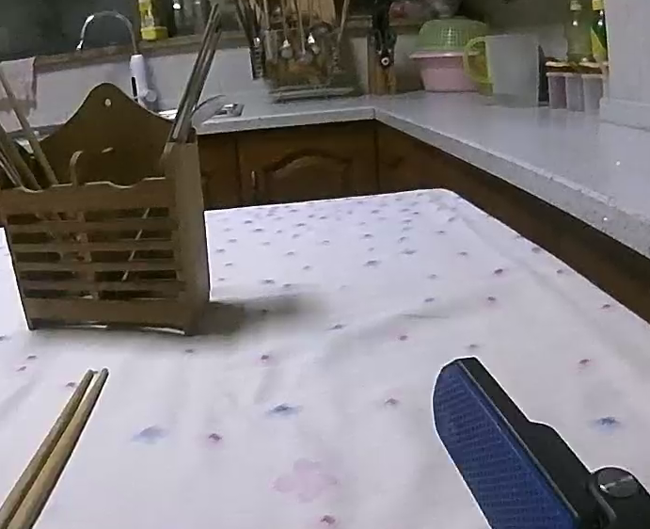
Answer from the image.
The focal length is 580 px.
What's the z-distance of point <423, 197> from the camera? Use mm. No need to be exact.

approximately 716 millimetres

How far back from the lens is point <218, 133>? Use mm. No need to be exact.

approximately 1392 millimetres

Between point <445, 152> and point <169, 36>, what's closest to the camera?

point <445, 152>

